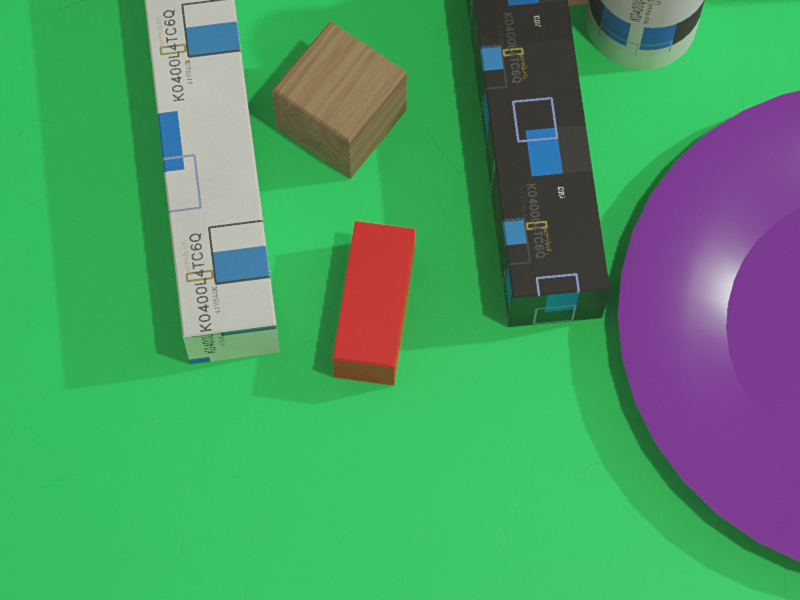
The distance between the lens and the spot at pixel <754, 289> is 100.1 centimeters.
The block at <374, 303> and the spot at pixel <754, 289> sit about 17.4 centimeters from each other.
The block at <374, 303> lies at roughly 97.3 centimeters from the camera.
